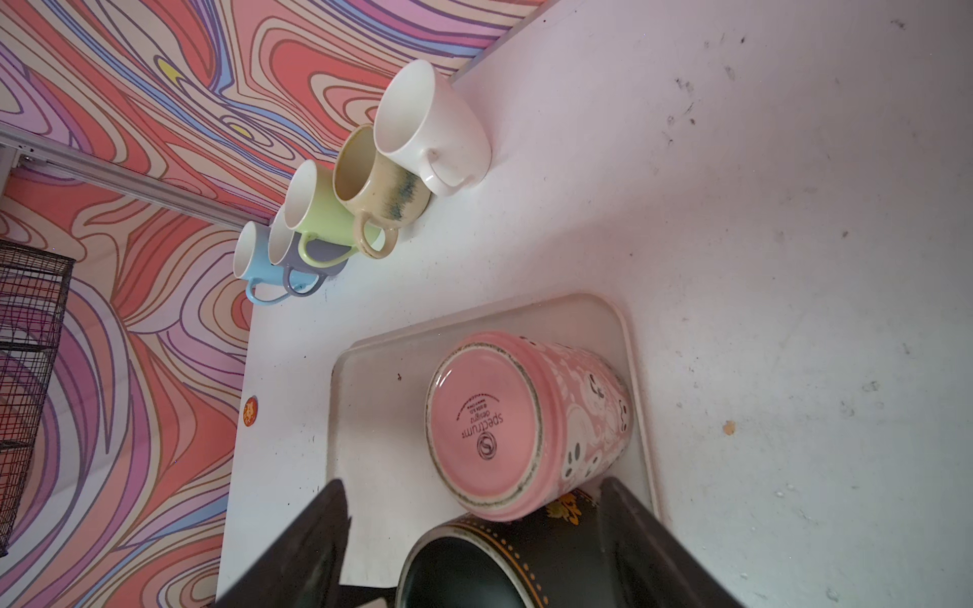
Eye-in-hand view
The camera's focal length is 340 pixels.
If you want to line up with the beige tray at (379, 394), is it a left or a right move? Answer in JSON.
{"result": "left"}
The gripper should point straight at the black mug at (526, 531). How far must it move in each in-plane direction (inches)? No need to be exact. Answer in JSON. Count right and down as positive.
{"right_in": 1, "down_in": 3}
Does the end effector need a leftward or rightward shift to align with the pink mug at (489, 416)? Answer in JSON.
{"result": "right"}
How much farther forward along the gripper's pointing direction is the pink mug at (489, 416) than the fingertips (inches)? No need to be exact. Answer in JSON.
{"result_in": 3}
